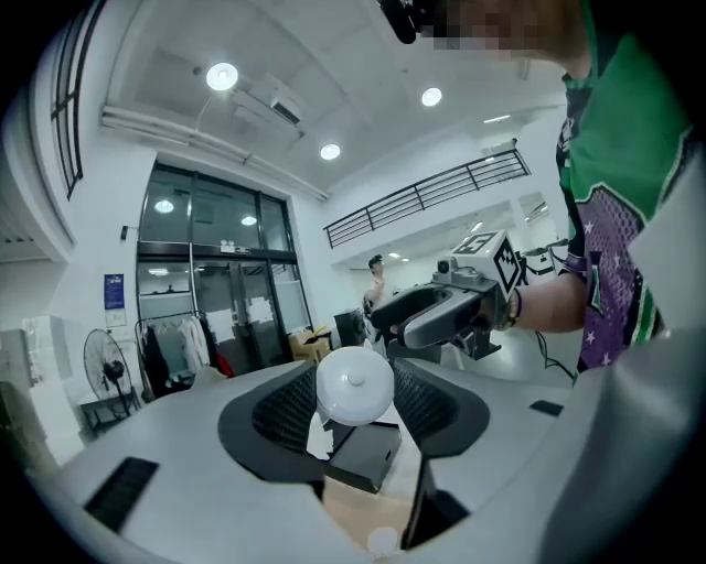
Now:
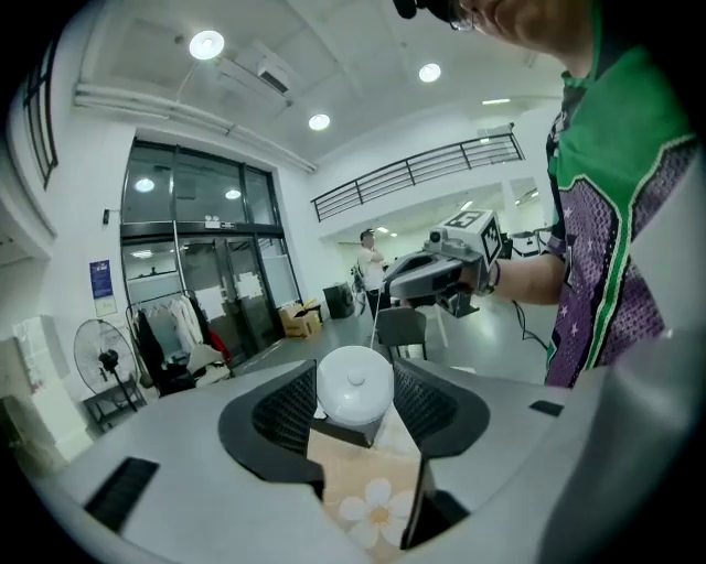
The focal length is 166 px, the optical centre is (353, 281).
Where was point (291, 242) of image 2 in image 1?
[304, 268]
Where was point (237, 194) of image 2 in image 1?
[253, 221]
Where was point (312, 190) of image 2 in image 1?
[325, 217]
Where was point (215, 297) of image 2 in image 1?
[226, 320]
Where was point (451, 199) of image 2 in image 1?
[461, 221]
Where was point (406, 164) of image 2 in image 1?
[415, 189]
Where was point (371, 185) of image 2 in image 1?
[381, 212]
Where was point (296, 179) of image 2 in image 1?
[309, 207]
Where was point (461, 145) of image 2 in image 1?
[467, 167]
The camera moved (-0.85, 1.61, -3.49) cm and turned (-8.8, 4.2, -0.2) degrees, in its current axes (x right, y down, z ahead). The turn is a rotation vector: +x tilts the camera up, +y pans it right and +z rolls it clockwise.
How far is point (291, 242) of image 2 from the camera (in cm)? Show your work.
Same point in image 1: (304, 268)
Lens distortion: small
With the camera's turn undone = (304, 268) rotated by (8.8, -4.2, 0.2) degrees = (289, 241)
Shift in x = 289 - 291 = -2 px, too small to triangulate
Depth ~ 430.7 cm
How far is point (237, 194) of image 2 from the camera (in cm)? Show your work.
Same point in image 1: (253, 221)
Lens distortion: too large to triangulate
Depth ~ 333.2 cm
